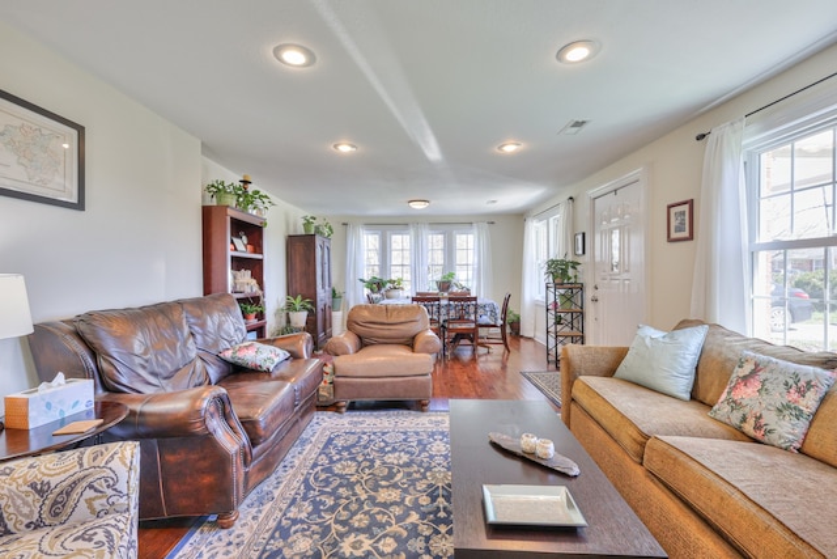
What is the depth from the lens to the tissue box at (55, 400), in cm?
139.4
